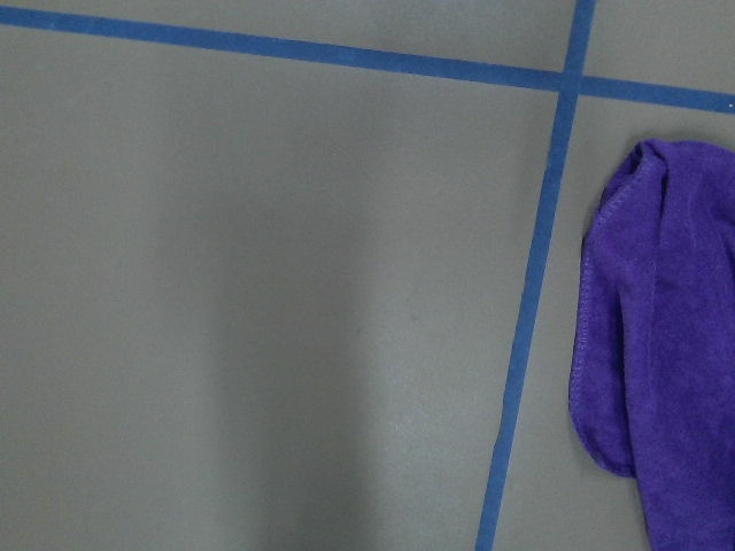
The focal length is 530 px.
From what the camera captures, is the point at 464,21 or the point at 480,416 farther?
the point at 480,416

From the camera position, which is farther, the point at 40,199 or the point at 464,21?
the point at 40,199

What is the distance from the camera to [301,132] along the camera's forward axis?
295 millimetres

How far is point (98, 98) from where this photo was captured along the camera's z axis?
0.986 feet

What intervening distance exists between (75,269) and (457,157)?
0.762 ft

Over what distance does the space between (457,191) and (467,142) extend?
26 mm

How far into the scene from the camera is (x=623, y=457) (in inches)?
11.94

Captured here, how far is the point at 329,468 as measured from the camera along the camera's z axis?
1.049ft

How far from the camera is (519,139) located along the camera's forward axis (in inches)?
11.32

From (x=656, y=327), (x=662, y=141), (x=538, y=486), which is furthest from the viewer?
(x=538, y=486)

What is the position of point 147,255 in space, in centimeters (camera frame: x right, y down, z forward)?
(-12.9, -1.1, 31.1)

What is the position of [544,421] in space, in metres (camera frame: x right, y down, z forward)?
(0.102, 0.086, 0.308)

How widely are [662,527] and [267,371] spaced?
0.245m

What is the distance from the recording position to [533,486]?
12.30 inches

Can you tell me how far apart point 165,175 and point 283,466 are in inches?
7.31

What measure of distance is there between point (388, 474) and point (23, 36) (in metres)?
0.329

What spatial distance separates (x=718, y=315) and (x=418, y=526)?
0.687 ft

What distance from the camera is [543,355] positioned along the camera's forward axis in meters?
0.303

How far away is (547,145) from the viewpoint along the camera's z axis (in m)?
0.287

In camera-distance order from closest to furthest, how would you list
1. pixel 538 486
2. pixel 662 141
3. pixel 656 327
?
pixel 662 141
pixel 656 327
pixel 538 486

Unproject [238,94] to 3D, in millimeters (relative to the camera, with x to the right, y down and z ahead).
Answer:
(-72, -99, 295)

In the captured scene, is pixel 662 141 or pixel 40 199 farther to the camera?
pixel 40 199

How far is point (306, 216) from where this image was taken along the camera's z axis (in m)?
0.301
